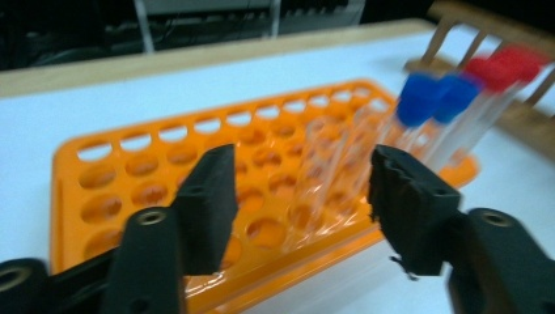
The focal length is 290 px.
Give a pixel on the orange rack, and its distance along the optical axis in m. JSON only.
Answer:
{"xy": [118, 190], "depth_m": 0.147}

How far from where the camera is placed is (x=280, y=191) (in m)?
0.16

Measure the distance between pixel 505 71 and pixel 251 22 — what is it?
223.3 centimetres

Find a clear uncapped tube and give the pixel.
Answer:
[316, 172]

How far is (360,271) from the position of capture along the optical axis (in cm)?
17.8

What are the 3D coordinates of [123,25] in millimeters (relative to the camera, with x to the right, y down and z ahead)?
(-1006, -867, 1844)

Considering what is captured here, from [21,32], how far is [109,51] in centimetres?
39.7

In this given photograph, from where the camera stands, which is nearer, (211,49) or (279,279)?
(279,279)

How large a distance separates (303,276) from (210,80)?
24.3 centimetres

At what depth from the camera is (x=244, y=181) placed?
159 millimetres

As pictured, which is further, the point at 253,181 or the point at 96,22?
the point at 96,22

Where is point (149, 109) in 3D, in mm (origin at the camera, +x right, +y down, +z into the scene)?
(-124, -47, 276)

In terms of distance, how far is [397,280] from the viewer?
0.579 ft

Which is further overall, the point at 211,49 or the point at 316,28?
the point at 316,28

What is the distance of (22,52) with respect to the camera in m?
1.39

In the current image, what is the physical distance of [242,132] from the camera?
0.19m

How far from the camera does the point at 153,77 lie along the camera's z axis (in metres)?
0.32

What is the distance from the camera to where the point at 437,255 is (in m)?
0.07
